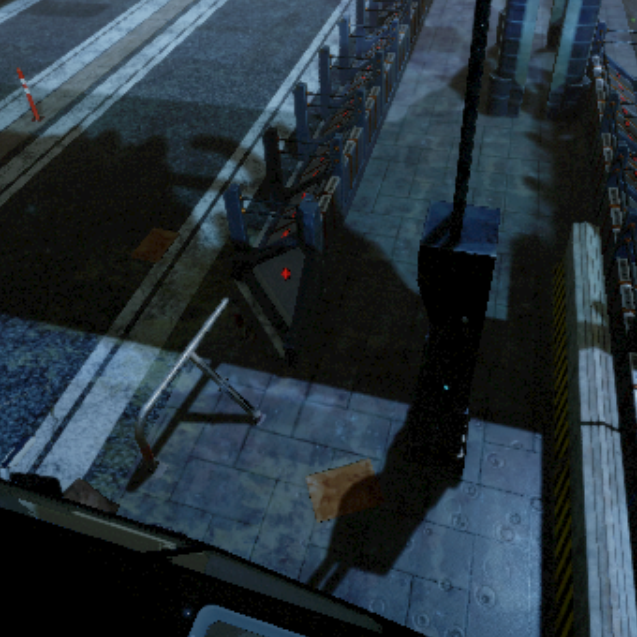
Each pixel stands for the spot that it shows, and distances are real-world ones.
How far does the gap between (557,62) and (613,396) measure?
556 centimetres

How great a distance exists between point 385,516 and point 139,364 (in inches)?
114

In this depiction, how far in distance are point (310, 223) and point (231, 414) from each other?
198 cm

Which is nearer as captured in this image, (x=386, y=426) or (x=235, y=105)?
(x=386, y=426)

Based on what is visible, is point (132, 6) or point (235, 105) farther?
point (132, 6)

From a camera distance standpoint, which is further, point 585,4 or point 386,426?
point 585,4

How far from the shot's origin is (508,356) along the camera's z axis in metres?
6.23

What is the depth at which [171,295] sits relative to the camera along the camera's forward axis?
23.1ft

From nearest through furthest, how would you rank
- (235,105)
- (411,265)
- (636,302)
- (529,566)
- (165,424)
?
(529,566) → (636,302) → (165,424) → (411,265) → (235,105)

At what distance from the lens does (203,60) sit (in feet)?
36.8

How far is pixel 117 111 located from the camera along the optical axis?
1002 cm

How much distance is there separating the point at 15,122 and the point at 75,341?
5546 millimetres

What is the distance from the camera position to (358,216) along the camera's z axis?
25.6ft

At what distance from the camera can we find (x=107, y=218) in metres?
8.04

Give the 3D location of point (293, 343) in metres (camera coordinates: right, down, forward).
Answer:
(-0.26, 0.20, 6.03)

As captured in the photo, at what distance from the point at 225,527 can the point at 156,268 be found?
3.32 meters

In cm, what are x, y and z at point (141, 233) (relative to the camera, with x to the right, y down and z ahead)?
(-235, -116, 780)

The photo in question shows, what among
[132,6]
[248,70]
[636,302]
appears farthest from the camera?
[132,6]

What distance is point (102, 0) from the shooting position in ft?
45.5

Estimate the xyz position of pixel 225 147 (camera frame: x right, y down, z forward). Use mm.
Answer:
(-1467, -2722, 9066)

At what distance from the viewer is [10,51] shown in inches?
475

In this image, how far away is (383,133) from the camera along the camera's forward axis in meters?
9.08

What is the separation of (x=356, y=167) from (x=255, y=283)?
92.9 inches
